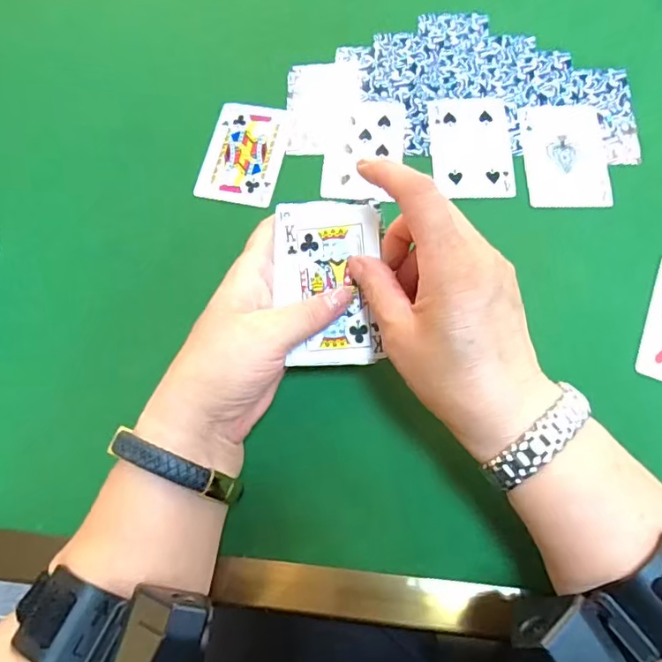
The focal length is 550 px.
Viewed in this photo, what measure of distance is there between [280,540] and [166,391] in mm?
114

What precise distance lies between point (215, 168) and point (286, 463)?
225mm

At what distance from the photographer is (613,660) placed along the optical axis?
0.226 metres

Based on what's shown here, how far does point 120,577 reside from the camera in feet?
0.824

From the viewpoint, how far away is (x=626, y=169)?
39.6 centimetres

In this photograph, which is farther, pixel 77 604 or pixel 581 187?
pixel 581 187

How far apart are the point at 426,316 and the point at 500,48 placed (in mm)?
293

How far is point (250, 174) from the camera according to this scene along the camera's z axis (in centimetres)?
40.7

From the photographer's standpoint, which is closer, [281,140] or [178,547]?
[178,547]

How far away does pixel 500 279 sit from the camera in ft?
0.864

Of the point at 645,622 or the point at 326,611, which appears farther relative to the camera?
the point at 326,611

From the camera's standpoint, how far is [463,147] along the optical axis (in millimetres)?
406

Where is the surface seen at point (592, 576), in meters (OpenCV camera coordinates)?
(0.117, 0.110, 0.245)

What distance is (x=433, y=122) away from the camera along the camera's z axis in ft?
1.357

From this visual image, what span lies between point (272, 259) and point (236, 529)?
0.525 feet

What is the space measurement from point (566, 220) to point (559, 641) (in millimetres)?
270

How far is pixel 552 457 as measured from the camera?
0.834ft

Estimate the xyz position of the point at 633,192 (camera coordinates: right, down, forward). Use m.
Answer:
(0.215, -0.098, 0.390)

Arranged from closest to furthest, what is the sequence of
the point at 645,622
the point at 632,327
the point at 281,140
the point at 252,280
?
the point at 645,622 → the point at 252,280 → the point at 632,327 → the point at 281,140

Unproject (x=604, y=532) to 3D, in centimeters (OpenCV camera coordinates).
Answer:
(12.1, 8.9, 24.2)

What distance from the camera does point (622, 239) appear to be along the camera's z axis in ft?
1.237

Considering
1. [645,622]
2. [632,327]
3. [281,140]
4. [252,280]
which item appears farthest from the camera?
[281,140]

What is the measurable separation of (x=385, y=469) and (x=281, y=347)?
10.2 cm
